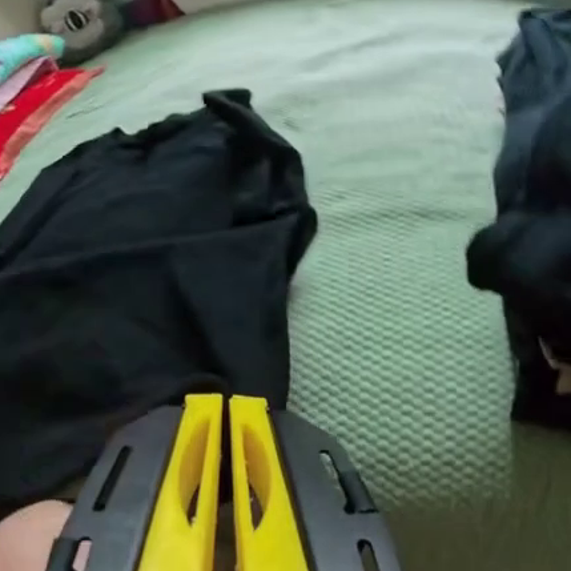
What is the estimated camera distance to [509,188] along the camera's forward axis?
208 millimetres

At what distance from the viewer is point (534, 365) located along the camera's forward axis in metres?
0.213

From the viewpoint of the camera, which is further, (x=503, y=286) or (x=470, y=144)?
(x=470, y=144)

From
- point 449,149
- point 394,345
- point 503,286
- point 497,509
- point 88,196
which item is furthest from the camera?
point 88,196

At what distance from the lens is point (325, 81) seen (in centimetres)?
62.4

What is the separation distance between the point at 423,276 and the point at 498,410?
12.9 centimetres

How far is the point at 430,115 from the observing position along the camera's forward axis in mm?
489

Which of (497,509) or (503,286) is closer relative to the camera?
(503,286)

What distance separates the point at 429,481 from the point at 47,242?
55.2 cm

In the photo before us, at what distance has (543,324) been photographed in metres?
0.160

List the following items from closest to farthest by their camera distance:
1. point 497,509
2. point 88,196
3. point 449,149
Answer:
1. point 497,509
2. point 449,149
3. point 88,196

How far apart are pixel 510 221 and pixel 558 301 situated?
4.9cm

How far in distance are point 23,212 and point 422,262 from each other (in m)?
0.621

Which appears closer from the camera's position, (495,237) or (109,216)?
(495,237)

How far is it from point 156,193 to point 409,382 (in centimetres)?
38.4

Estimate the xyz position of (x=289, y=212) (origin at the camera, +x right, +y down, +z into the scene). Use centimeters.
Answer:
(0.5, -7.5, 39.0)

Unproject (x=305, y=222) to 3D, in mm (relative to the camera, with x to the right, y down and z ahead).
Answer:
(20, -63, 380)

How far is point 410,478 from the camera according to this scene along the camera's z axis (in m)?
0.227

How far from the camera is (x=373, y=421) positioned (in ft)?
0.826

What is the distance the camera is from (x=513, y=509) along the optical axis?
0.658ft

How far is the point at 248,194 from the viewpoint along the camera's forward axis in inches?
16.68

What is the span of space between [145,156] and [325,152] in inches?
10.66

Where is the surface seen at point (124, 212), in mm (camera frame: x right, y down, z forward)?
(-206, -106, 474)
